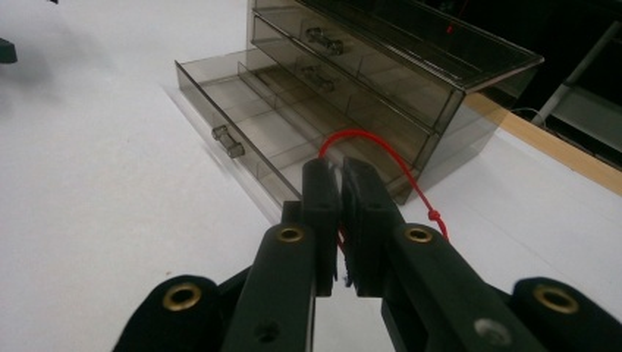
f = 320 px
Work out how far the spot at (169,201) is from the camera's viewpoint. Measure in cm.
22.0 cm.
Work out how far the spot at (232,239) is from the camera's viewpoint. Measure in cm.
20.6 cm.
Work out how far the spot at (165,50) is from the camera's viewpoint. Measure in cm.
36.8 cm.
